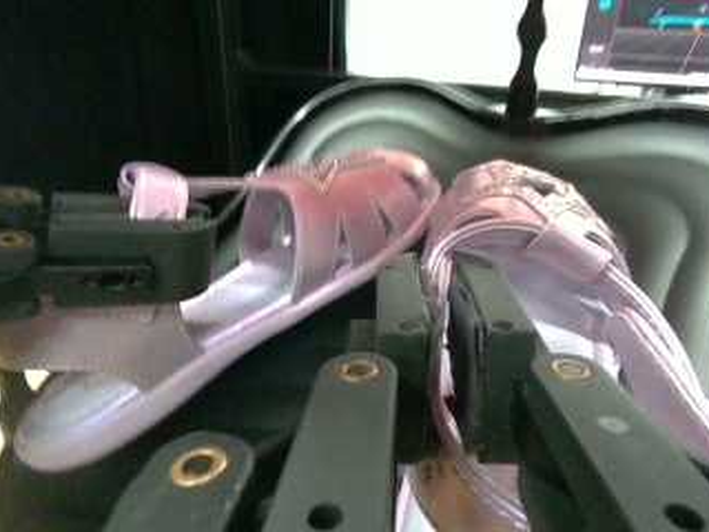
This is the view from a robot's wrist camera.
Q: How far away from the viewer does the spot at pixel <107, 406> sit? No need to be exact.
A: 0.16m
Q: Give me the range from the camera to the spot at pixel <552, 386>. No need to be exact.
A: 0.06m
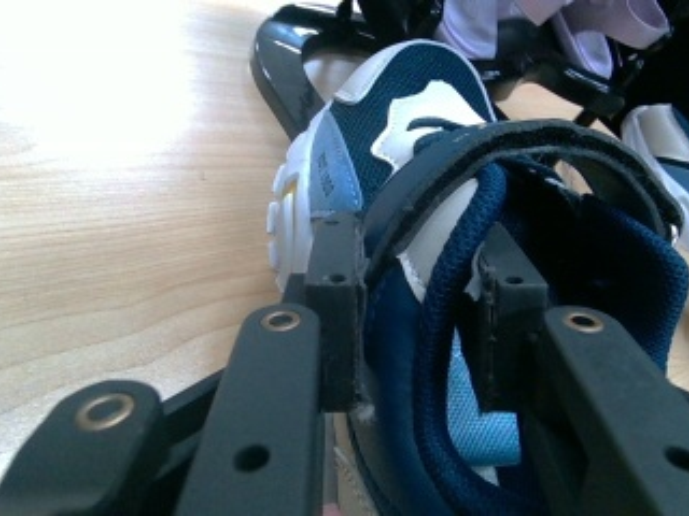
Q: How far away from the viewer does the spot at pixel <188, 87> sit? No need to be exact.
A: 0.31m
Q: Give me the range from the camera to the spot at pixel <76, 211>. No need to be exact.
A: 0.22m
